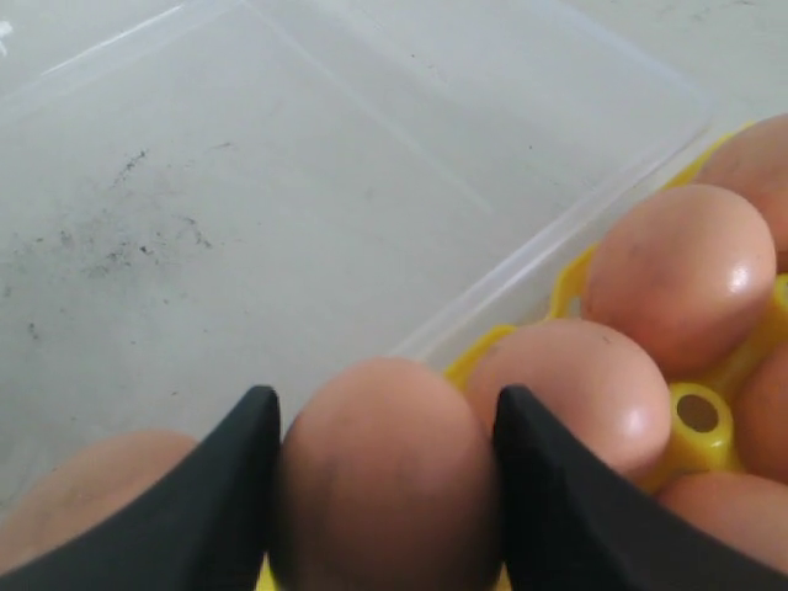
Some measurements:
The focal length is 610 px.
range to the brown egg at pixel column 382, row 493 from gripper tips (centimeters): 3.3
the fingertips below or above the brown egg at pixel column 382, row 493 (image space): above
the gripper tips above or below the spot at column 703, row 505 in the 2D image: above
